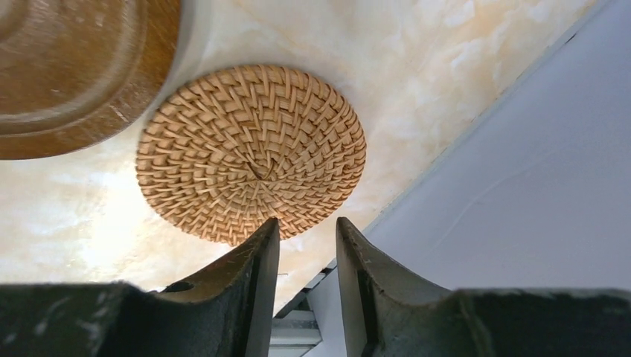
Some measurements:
Relative to my fingers, the woven coaster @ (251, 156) is on my left.
